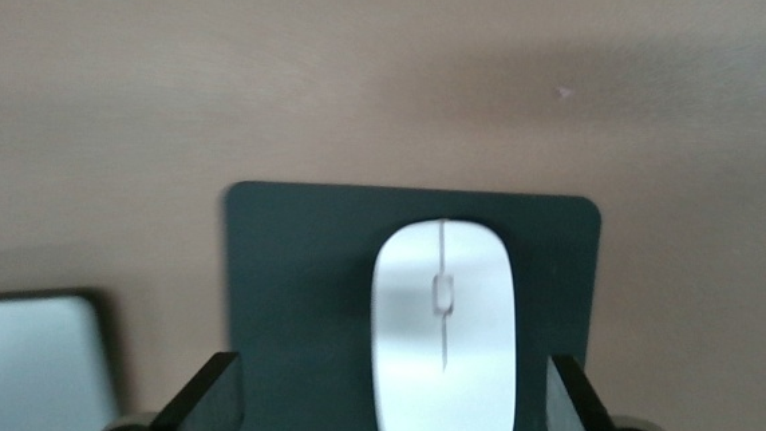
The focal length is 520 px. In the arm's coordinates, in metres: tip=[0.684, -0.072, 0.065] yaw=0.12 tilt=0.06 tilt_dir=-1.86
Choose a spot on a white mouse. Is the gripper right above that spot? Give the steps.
White mouse: at (441, 363)
Going straight down, the gripper lands at: (404, 324)
Offset right in the picture ≈ 0.015 m
Offset up in the picture ≈ -0.018 m
Picture right, in the arm's axes = (cos(yaw), sin(yaw)) = (cos(0.12), sin(0.12)) = (0.993, 0.120)
Picture up, in the arm's axes = (-sin(yaw), cos(yaw)) = (-0.120, 0.993)
Move = offset right × picture right + offset up × picture up = 0.015 × (0.993, 0.120) + (-0.018) × (-0.120, 0.993) = (0.017, -0.016) m
Goal = tip + move = (0.684, -0.072) + (0.017, -0.016) = (0.701, -0.088) m
Distance to move = √(0.017² + (-0.016)²) = 0.023 m
Lined up (within 0.02 m)? 0.023 ≥ 0.02, so no
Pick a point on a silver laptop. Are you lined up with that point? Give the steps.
Silver laptop: at (48, 374)
Going straight down, the gripper lands at: (404, 324)
Offset right in the picture ≈ -0.161 m
Offset up in the picture ≈ -0.028 m
Picture right, in the arm's axes = (cos(yaw), sin(yaw)) = (cos(0.12), sin(0.12)) = (0.993, 0.120)
Picture up, in the arm's axes = (-sin(yaw), cos(yaw)) = (-0.120, 0.993)
Move = offset right × picture right + offset up × picture up = -0.161 × (0.993, 0.120) + (-0.028) × (-0.120, 0.993) = (-0.157, -0.047) m
Goal = tip + move = (0.684, -0.072) + (-0.157, -0.047) = (0.527, -0.119) m
Distance to move = √((-0.157)² + (-0.047)²) = 0.164 m
Lined up (within 0.02 m)? 0.164 ≥ 0.02, so no
